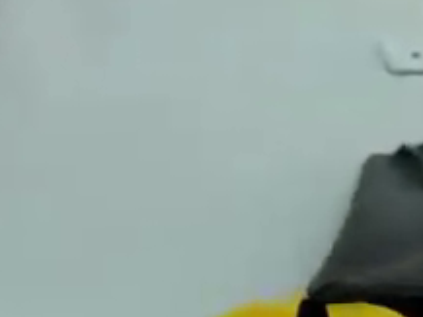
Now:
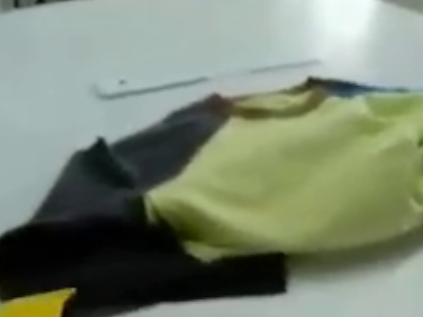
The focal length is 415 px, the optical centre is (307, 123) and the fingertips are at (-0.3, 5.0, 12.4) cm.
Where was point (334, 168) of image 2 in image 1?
out of view
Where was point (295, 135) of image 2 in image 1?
out of view
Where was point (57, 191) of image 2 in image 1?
[366, 205]
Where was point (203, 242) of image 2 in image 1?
out of view
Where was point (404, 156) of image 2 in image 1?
out of view
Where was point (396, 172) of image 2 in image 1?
out of view
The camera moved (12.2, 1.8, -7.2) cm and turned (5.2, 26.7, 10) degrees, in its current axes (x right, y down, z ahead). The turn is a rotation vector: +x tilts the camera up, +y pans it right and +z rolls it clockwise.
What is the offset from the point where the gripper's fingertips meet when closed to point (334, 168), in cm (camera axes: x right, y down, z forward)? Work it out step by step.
Match in image 1: out of view, so can't triangulate
Depth ≈ 26.7 cm
Right of the camera = (x - centre x) × depth / focal length = (334 - 307) × 26.7 / 415 = 1.7 cm
Down from the camera = (y - centre y) × depth / focal length = (168 - 123) × 26.7 / 415 = 2.9 cm
Offset = (right, down, depth) - fingertips = (1.7, 2.9, 26.7) - (-0.3, 5.0, 12.4) = (2.0, -2.1, 14.3) cm
Between the fingers? no
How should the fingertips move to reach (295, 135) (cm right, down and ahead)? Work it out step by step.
Match in image 1: out of view, so can't triangulate
Depth ≈ 29.1 cm
Right of the camera = (x - centre x) × depth / focal length = (295 - 307) × 29.1 / 415 = -0.8 cm
Down from the camera = (y - centre y) × depth / focal length = (135 - 123) × 29.1 / 415 = 0.8 cm
Offset = (right, down, depth) - fingertips = (-0.8, 0.8, 29.1) - (-0.3, 5.0, 12.4) = (-0.5, -4.2, 16.7) cm
Between the fingers? no
